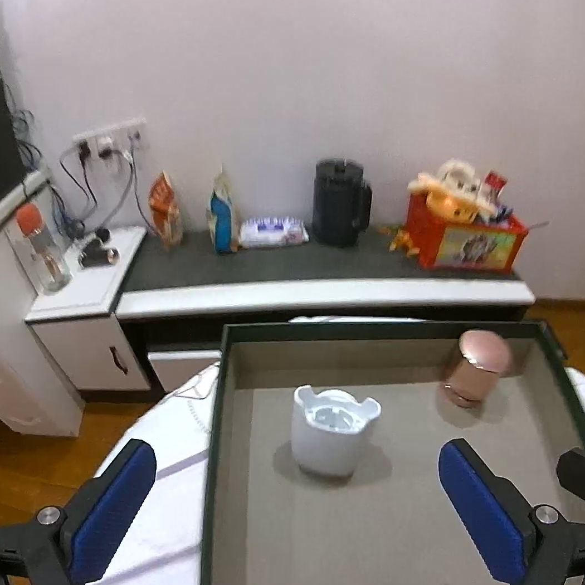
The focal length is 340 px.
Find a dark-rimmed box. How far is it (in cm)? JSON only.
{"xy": [219, 423], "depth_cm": 21.5}
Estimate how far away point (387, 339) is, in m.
0.261
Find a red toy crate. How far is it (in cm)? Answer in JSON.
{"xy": [467, 238], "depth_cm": 82.4}
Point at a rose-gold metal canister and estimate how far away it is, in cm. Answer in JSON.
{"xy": [475, 372], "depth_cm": 23.4}
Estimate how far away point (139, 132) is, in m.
0.756
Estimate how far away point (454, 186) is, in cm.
72.9
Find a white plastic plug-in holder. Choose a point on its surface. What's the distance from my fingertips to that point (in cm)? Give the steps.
Where the fingertips would meet: at (293, 432), depth ≈ 13.1 cm
White plastic plug-in holder: at (333, 436), depth ≈ 20.0 cm
Forward = object depth − fingertip depth = 20.0 − 13.1 = 6.9 cm
Right of the fingertips ≈ 2.4 cm
Down from the fingertips ≈ 2.1 cm
Straight-line distance = √(forward² + right² + down²) = √(6.9² + 2.4² + 2.1²) = 7.6 cm
